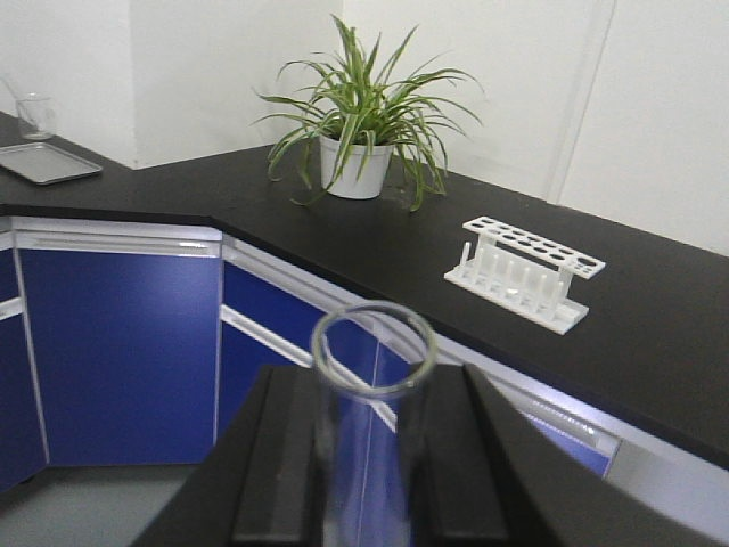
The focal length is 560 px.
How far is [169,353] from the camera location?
124.4cm

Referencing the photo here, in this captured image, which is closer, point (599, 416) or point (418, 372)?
point (418, 372)

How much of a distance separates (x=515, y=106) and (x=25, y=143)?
1.18 m

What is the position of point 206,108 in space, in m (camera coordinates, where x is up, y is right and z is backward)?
(0.351, -0.379, -1.358)

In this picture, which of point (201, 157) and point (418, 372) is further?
point (201, 157)

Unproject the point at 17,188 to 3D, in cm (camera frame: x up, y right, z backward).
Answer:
(12.7, -66.2, -108.5)

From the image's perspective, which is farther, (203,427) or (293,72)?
(293,72)

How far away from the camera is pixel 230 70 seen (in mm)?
1376

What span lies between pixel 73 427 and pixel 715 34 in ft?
5.31

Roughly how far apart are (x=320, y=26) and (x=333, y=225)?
74.7cm

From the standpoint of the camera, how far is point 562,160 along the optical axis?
55.13 inches

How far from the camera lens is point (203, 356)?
4.144ft

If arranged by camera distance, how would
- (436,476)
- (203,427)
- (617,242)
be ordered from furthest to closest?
(203,427)
(617,242)
(436,476)

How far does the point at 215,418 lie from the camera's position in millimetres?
1349

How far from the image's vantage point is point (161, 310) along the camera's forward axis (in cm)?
119.1

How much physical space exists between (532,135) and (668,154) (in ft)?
1.01

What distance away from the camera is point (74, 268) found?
111.7cm

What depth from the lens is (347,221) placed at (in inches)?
45.17

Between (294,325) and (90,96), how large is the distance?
2.331 feet

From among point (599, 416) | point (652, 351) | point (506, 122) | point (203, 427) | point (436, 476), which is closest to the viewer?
point (436, 476)

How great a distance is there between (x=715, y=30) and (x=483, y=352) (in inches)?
34.40

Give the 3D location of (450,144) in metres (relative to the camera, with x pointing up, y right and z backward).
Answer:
(0.308, 0.239, -1.565)

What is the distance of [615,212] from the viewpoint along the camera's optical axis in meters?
1.36
